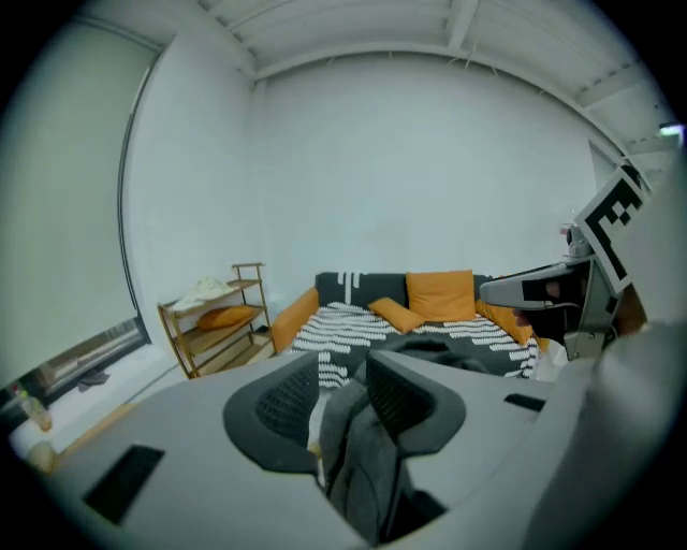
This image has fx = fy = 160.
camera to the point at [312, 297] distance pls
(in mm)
It's roughly 1514 millimetres from the lens.
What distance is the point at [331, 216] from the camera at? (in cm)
Somewhere near 154.5 centimetres.
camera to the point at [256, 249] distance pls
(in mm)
Around 1787 millimetres.
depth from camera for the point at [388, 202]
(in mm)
The point at [388, 202] sits about 1411 millimetres away.
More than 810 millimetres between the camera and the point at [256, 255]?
Yep.
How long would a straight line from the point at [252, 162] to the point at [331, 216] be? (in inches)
Close to 47.9 inches.
